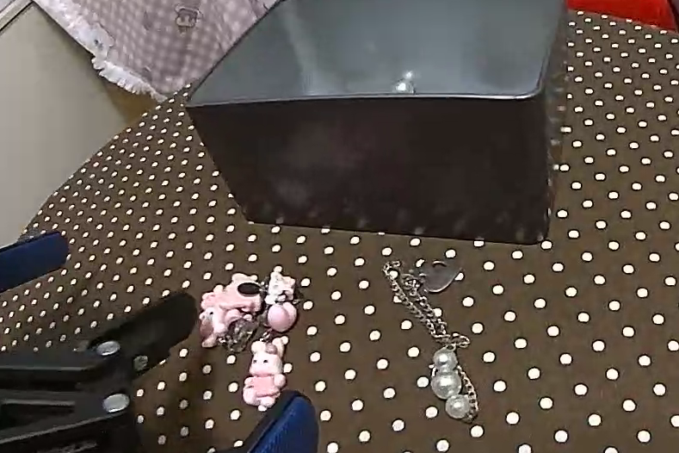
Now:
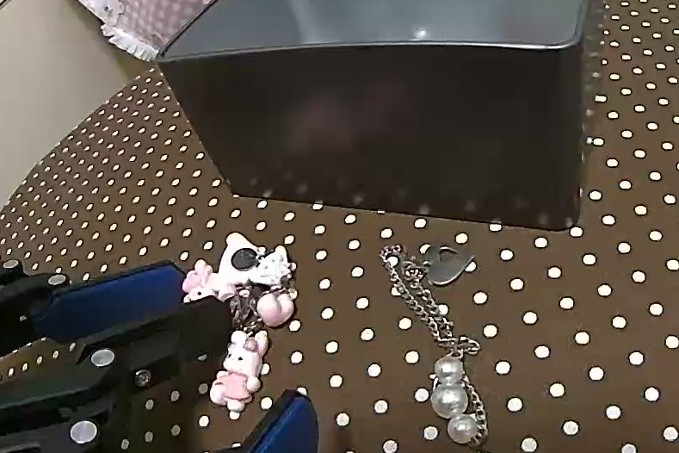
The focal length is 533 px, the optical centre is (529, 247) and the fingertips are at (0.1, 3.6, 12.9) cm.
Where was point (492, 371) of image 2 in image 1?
[480, 361]
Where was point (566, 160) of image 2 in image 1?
[537, 187]
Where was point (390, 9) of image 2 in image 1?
[380, 61]
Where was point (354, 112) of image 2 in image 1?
[354, 151]
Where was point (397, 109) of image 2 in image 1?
[391, 149]
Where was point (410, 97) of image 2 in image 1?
[402, 139]
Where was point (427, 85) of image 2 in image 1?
[415, 129]
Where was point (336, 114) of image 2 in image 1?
[339, 153]
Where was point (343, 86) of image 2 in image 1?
[344, 130]
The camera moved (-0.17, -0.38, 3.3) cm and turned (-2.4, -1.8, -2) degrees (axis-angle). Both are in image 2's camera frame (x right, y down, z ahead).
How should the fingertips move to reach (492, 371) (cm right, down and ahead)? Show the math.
Match in image 1: (480, 361)
Lens distortion: small
Corrected for the turn = (480, 361) rotated by (2.4, 1.8, 2) degrees = (494, 336)
Parallax in y = 336 − 371 = -35 px
Pixels from centre = 336 − 247 = 89 px
Depth = (focal length × move down − pixels from centre × move ahead) ÷ parallax = (533 × (-0.38) − 89 × 3.3) ÷ (-35) = (-202.54 − 293.7) ÷ (-35) = -496.24 ÷ (-35) = 14.2 cm
Right of the camera = (x − centre x) × depth ÷ focal length = (492 − 529) × 14.2 ÷ 533 = -1.0 cm
Down from the camera = (y − centre y) × depth ÷ focal length = (371 − 247) × 14.2 ÷ 533 = 3.3 cm
From the fingertips = (right, down, depth) − fingertips = (-1.0, 3.3, 14.2) − (0.1, 3.6, 12.9) = (-1.1, -0.3, 1.3) cm
If I closed now, would that point be between the fingertips? maybe
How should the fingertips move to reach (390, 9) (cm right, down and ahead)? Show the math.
Match in image 1: (380, 61)
Lens distortion: too large to triangulate
Depth by eye ≈ 21.4 cm
Right of the camera ≈ -6.2 cm
Down from the camera ≈ -10.5 cm
From the fingertips = (right, down, depth) − fingertips = (-6.2, -10.5, 21.4) − (0.1, 3.6, 12.9) = (-6.3, -14.1, 8.5) cm
If I closed now, would that point be between the fingertips? no
